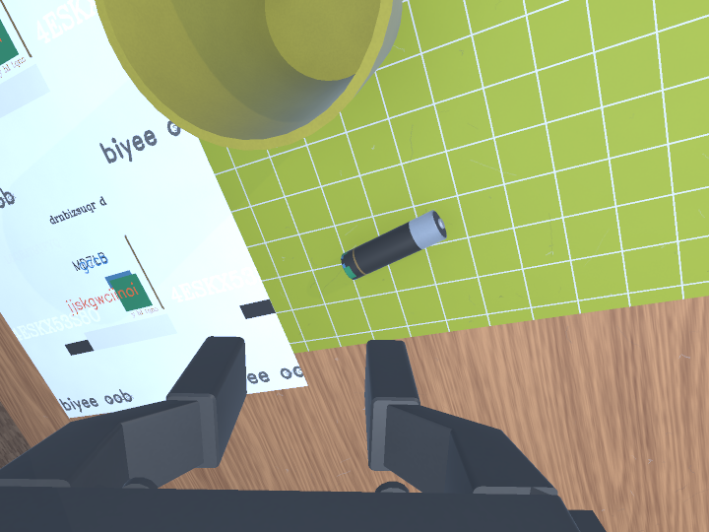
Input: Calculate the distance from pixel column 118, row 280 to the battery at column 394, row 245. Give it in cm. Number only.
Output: 17.9
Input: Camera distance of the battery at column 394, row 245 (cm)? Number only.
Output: 21.0
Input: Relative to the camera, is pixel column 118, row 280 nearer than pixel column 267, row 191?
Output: No
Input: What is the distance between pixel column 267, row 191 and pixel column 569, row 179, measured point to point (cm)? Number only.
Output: 13.9
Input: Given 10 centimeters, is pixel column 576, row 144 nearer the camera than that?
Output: No
